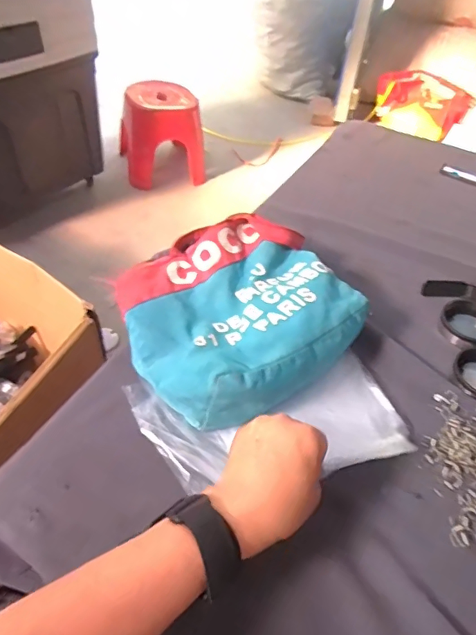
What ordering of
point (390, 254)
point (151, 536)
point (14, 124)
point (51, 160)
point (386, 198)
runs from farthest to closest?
point (51, 160), point (14, 124), point (386, 198), point (390, 254), point (151, 536)

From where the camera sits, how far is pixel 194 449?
1.384 feet

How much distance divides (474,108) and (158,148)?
1340 mm

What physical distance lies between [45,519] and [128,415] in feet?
0.35

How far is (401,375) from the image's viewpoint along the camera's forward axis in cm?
50.1

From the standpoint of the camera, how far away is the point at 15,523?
1.204ft

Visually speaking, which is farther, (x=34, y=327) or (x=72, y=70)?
(x=72, y=70)

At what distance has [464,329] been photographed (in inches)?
22.46

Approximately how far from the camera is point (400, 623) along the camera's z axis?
13.27 inches

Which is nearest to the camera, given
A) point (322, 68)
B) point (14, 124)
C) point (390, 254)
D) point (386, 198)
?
point (390, 254)

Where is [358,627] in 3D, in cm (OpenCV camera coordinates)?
(8.8, 22.5, 33.2)

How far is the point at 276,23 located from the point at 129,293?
1.99 meters

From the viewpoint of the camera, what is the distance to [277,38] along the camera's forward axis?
204.9cm

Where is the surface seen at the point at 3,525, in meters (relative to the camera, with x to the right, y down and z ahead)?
(-0.188, 0.167, 0.367)

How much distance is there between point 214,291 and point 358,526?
0.27 meters

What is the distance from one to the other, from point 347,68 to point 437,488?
1858 mm

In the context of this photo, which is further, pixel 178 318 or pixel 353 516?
pixel 178 318

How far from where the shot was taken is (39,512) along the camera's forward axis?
37.1 centimetres

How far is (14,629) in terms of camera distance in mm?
236

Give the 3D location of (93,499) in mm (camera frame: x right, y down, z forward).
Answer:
(-120, 152, 381)

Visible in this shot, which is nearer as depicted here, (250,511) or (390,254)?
(250,511)

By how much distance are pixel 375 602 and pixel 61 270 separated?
1.37 metres

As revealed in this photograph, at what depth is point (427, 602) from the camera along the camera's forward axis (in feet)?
1.14
